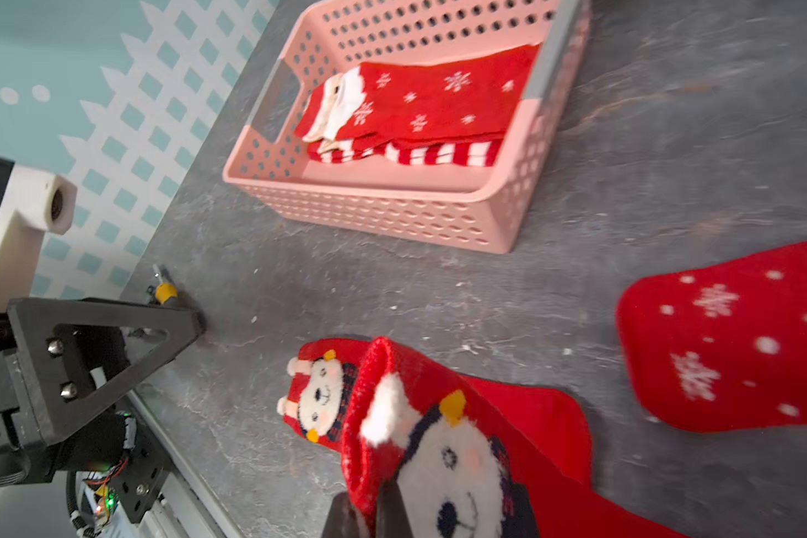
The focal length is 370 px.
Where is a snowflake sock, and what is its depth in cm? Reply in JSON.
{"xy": [758, 340], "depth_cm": 18.8}
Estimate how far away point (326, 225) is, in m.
0.397
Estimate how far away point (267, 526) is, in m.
0.310
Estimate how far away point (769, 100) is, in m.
0.223
